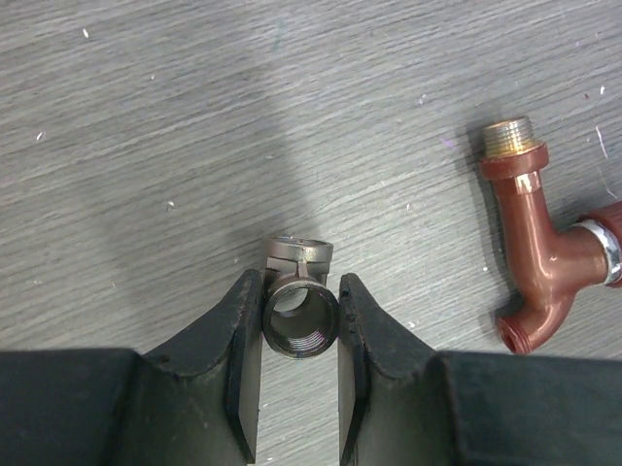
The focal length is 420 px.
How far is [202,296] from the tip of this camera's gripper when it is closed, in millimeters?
50

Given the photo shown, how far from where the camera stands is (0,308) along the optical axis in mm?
161

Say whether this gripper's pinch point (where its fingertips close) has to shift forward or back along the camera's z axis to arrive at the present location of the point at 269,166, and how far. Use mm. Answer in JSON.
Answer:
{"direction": "forward", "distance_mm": 26}

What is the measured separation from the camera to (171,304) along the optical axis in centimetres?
17.4

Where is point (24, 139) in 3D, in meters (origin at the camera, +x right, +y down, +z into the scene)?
(-0.108, -0.035, 0.155)

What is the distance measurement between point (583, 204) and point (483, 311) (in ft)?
0.240

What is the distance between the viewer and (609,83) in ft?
0.667

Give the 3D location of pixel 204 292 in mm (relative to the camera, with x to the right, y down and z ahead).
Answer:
(-45, 25, 176)

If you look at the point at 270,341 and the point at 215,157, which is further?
the point at 215,157

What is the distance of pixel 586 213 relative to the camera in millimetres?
197

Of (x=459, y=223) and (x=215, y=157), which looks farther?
(x=459, y=223)

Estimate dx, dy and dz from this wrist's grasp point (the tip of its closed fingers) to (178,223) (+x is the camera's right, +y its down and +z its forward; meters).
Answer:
(-0.049, -0.023, 0.021)

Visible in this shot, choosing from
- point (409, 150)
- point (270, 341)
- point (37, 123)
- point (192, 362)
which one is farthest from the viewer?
point (409, 150)

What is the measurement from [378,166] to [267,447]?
137 mm

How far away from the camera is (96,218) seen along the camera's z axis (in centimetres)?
16.4

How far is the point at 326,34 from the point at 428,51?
46mm

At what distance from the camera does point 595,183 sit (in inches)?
8.23

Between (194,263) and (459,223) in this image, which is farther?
(459,223)

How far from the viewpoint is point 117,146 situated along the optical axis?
0.532 feet

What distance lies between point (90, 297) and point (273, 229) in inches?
3.11

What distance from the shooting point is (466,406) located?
0.110ft

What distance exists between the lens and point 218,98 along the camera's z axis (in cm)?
16.8

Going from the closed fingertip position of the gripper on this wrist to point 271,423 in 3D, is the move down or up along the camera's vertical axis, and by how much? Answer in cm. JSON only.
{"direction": "down", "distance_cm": 6.9}

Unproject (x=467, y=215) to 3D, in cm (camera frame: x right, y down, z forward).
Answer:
(7.3, -0.8, 19.7)

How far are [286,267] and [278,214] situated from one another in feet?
0.135

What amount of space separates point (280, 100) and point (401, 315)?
4.35 inches

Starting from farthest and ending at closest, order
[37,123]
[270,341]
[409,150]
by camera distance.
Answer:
[409,150], [37,123], [270,341]
